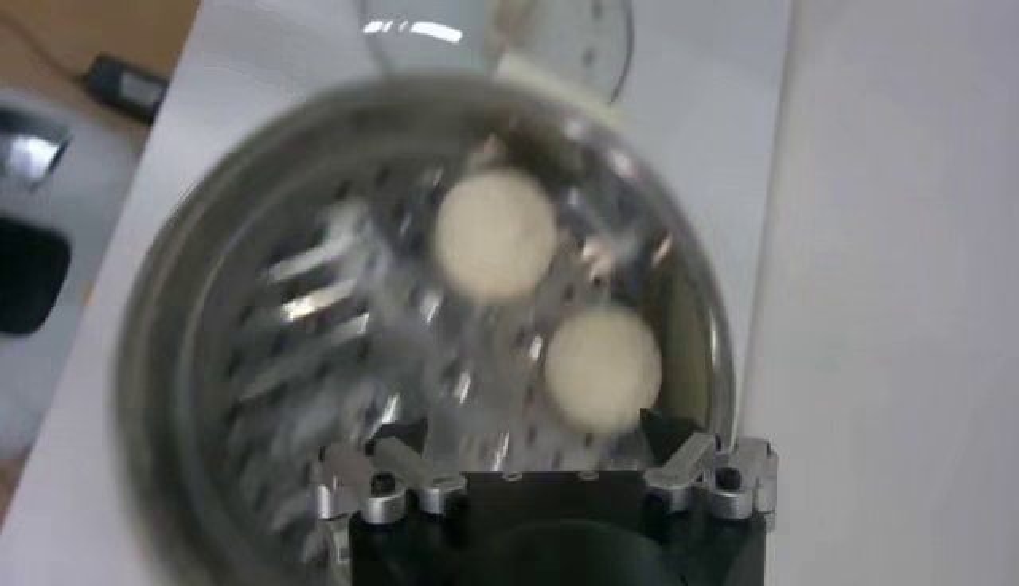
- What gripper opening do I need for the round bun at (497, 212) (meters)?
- about 0.073 m
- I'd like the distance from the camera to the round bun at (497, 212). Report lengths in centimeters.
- about 30.7 cm
